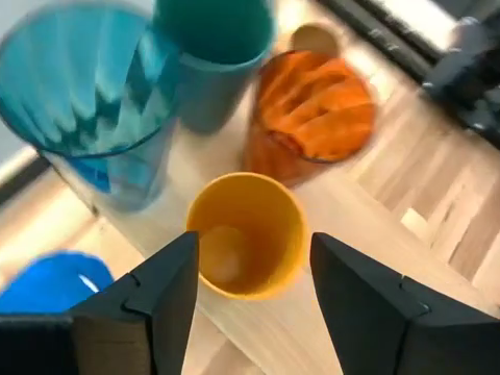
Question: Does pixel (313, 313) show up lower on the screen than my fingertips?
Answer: Yes.

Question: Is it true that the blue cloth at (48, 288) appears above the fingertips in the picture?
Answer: No.

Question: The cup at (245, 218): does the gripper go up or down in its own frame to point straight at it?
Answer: Move down.

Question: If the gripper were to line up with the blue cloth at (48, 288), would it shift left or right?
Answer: From what I can see, left.

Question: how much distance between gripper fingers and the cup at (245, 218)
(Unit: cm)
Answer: I'd put it at 17.3 centimetres.

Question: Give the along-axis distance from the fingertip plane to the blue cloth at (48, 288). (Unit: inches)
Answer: Around 9.2 inches to go.

